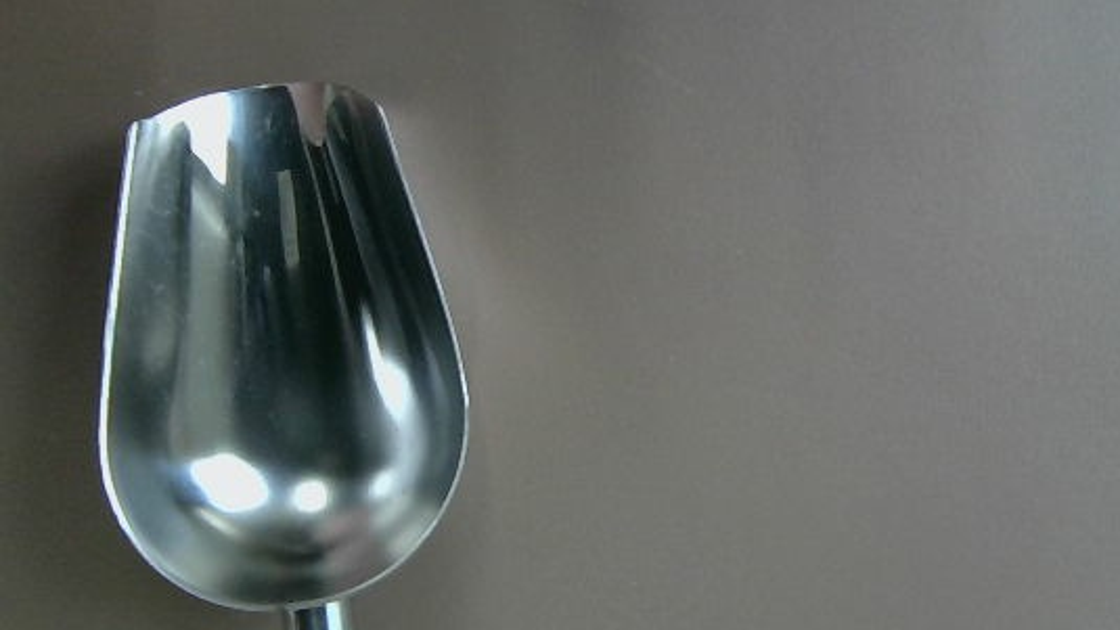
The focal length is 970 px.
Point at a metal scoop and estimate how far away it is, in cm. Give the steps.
Pixel: (283, 373)
Edge pixels: (101, 458), (463, 458)
Size in the image = 463 - 101 = 362 px
True size ≈ 9.5 cm
Distance from the camera = focal length * true size / size in the image = 970 * 9.5 / 362 = 25.5 cm
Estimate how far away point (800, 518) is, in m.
0.312
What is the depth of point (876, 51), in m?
0.298
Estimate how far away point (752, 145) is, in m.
0.298
